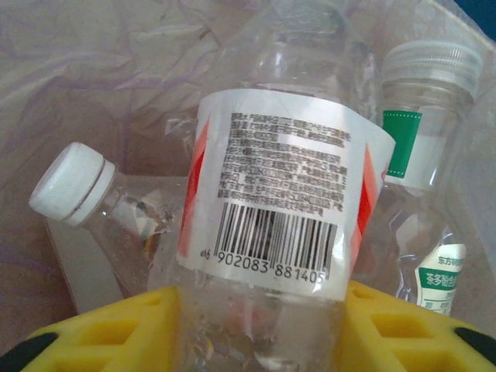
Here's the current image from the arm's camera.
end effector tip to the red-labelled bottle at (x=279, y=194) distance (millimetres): 43
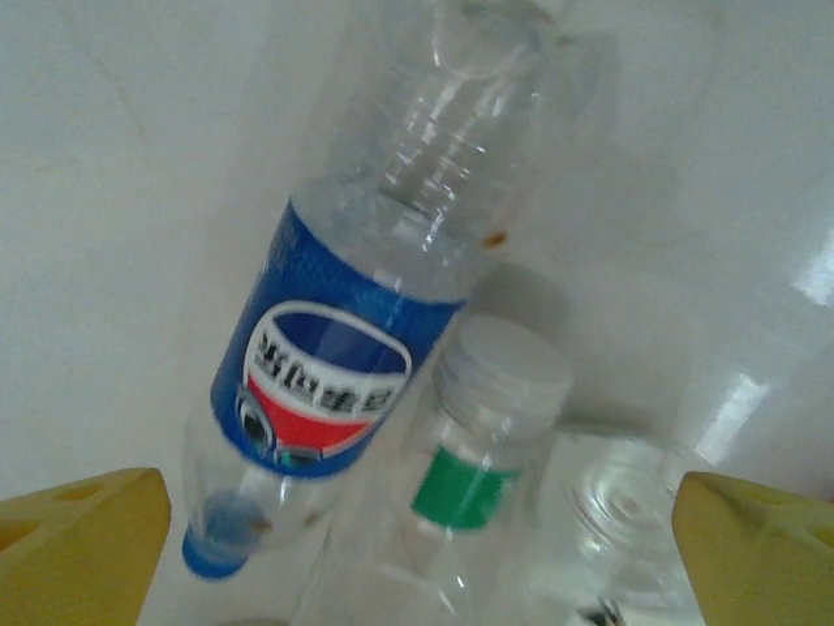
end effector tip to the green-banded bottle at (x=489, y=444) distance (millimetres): 62
